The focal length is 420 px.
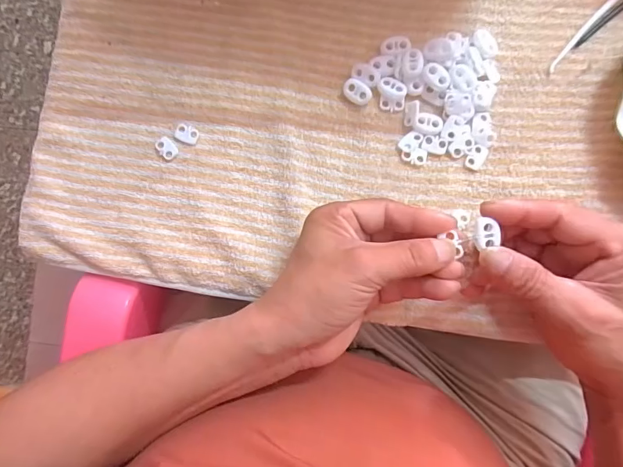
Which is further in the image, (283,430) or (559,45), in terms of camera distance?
(559,45)

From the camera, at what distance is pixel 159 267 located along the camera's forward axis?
1.023ft

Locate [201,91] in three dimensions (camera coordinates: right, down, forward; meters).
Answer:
(-0.087, -0.112, 0.323)

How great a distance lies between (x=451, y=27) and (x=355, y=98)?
0.093m

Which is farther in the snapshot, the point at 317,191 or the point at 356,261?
the point at 317,191

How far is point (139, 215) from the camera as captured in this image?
0.315m

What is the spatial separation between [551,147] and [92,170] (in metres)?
0.350

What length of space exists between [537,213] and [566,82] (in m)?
0.137

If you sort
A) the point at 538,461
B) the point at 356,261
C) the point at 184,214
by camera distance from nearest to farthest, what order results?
the point at 356,261 < the point at 184,214 < the point at 538,461

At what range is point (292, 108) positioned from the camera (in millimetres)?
323

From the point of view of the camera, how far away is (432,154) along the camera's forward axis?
0.326 meters

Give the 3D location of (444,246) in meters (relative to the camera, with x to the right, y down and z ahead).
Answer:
(0.080, 0.008, 0.263)

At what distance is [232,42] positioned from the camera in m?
0.325

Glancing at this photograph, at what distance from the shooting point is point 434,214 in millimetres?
267

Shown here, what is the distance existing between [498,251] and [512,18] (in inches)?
7.55

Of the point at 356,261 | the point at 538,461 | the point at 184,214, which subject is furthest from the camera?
the point at 538,461

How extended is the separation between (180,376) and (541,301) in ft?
0.710

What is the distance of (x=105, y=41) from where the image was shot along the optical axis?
32.1 cm

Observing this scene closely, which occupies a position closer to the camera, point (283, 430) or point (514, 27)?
point (283, 430)

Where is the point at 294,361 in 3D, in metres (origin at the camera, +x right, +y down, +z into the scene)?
(-0.011, 0.078, 0.257)

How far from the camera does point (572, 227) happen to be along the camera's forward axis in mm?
257

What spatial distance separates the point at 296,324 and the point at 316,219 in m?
0.072

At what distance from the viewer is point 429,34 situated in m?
0.330
